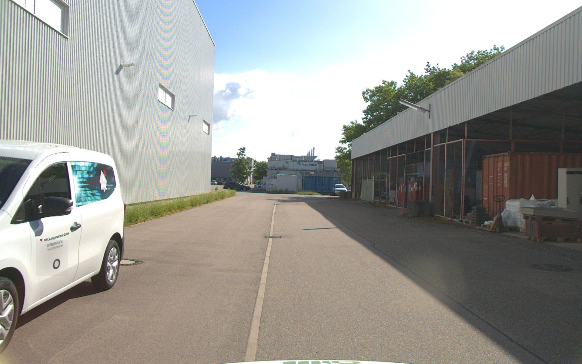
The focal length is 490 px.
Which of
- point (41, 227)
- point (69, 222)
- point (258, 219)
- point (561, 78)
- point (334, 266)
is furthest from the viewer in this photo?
point (258, 219)

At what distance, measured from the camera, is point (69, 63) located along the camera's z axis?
16.1 meters

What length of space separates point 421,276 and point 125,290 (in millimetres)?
4599

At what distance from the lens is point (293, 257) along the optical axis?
1050cm

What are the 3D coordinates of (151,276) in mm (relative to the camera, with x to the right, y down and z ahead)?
(-2259, 1460, 7671)

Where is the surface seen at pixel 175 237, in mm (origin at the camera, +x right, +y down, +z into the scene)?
(-3219, 1472, 13074)

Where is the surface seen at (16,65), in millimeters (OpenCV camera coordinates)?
(-7331, -2851, 12851)

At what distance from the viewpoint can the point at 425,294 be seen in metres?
6.73

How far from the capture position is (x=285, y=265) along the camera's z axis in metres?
9.55

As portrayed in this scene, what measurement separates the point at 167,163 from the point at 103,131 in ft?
36.7

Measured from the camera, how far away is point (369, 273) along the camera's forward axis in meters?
8.38

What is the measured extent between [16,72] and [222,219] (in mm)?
9166

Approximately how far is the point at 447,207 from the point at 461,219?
119 inches

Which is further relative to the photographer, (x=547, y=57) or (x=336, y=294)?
(x=547, y=57)

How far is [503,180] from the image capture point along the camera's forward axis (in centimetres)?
1780

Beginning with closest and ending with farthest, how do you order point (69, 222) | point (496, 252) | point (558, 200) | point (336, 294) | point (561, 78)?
point (69, 222)
point (336, 294)
point (496, 252)
point (561, 78)
point (558, 200)

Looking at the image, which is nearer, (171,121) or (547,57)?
(547,57)

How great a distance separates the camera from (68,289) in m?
5.24

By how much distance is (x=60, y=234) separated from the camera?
490 centimetres

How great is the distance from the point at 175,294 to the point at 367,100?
2197 inches

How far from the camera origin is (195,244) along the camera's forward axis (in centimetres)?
1185

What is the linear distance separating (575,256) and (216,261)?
24.9 ft

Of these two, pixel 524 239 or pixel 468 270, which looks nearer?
pixel 468 270
